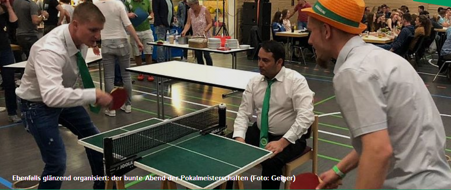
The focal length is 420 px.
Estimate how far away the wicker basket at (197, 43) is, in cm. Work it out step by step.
Endpoints: (188, 43), (207, 43)
Physical size ~ 36.4 cm
Size in the image = 207 - 188 = 19 px
Distance from the camera = focal length * physical size / size in the image = 420 * 36.4 / 19 = 804.6 cm
